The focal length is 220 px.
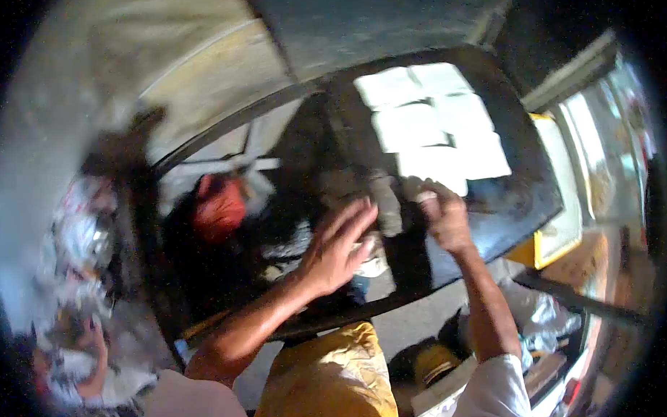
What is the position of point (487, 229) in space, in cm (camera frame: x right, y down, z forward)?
(37.0, 4.9, 43.9)

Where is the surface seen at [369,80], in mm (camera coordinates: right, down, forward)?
(94, -324, 491)

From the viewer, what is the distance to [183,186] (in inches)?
33.47

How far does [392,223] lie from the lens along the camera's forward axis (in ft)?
1.390

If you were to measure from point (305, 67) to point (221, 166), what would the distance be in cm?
50.8

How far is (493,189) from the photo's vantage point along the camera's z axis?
0.437 meters

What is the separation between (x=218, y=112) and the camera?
1.693 ft

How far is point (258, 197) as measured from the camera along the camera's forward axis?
0.973 meters

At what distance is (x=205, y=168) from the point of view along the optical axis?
74.4 cm

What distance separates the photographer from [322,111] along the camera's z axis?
0.690 metres

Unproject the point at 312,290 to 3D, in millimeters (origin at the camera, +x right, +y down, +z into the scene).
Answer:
(-30, 121, 311)

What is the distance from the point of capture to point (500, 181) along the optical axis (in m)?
0.436

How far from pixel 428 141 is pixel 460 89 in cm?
21.3

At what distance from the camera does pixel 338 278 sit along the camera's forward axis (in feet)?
1.046
